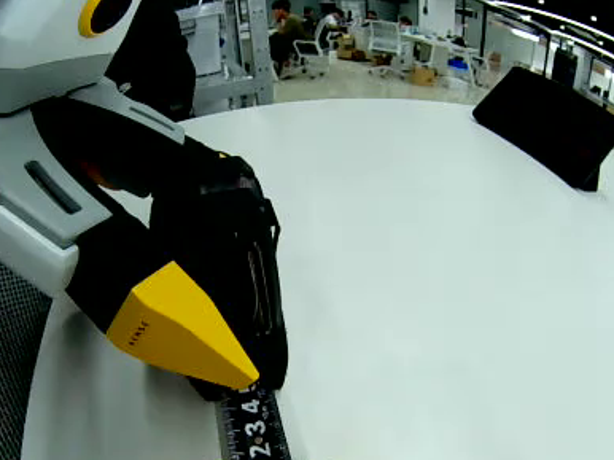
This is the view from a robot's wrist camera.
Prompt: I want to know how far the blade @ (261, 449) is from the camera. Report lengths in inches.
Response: 3.9 in

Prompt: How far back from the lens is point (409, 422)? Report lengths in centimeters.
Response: 12.4 cm

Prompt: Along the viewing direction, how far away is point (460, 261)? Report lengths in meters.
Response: 0.202 m

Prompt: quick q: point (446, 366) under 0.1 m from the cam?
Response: no

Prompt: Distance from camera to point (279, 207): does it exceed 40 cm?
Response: no

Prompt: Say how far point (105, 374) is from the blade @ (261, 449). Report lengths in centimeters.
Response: 9.6 cm

